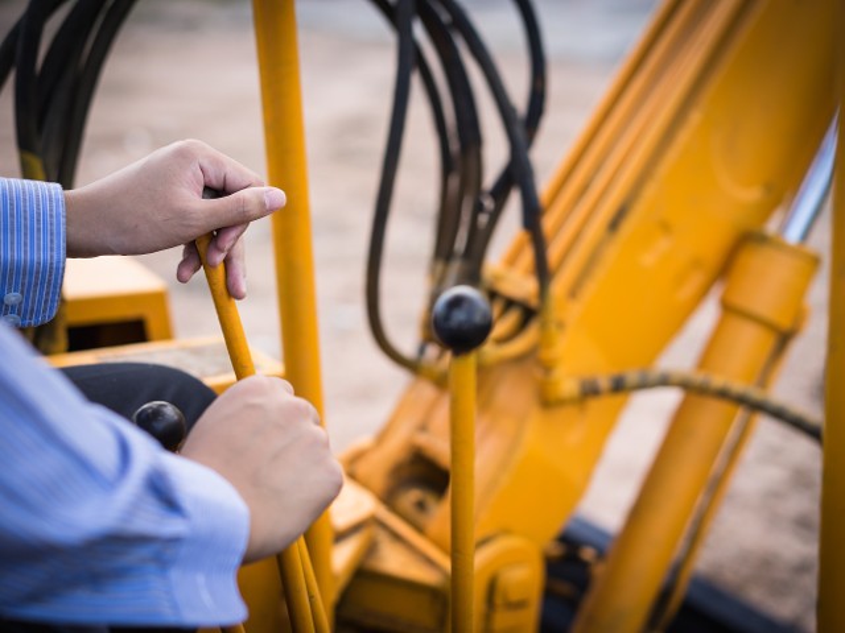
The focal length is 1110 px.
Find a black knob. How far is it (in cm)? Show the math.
Pixel: (461, 319)
Edge pixels: (461, 286), (461, 352)
Span in pixels = 352 - 286 = 66 px
True span: about 4.4 cm
Distance from the camera = focal length * true span / span in pixels = 1110 * 4.4 / 66 = 74.0 cm
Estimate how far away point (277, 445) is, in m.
0.697
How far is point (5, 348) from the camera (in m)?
0.588
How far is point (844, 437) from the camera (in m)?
0.885
